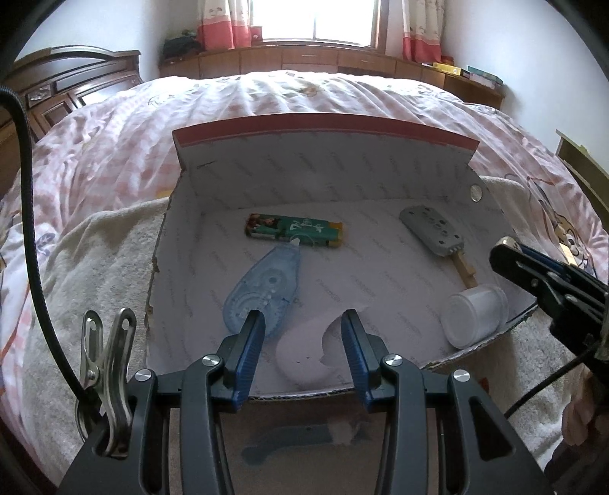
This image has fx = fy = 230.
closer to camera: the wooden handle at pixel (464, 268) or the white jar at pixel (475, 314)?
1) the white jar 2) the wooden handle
1
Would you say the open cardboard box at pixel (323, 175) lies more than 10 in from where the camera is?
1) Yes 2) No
2
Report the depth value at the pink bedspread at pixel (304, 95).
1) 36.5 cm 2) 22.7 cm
1
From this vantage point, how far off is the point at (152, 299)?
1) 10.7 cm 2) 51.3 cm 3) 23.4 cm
1
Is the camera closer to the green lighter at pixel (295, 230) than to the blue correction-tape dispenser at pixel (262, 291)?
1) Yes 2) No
2
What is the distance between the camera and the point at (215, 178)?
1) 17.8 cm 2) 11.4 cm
1
